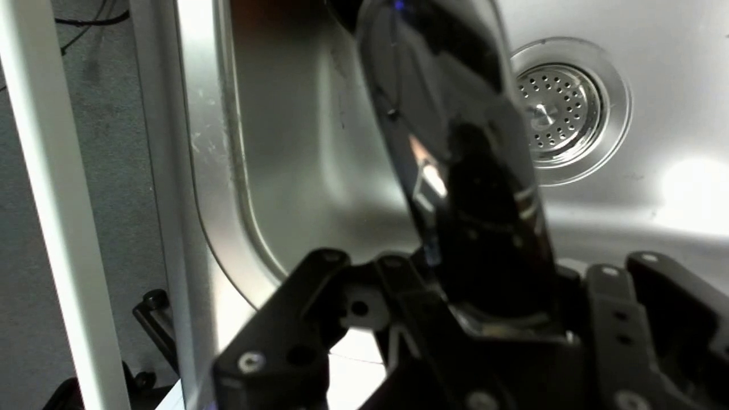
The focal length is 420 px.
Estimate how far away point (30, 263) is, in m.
1.518
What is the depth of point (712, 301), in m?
0.104
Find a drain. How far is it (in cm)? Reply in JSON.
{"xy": [558, 90], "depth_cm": 35.1}
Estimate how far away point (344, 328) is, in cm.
10.8
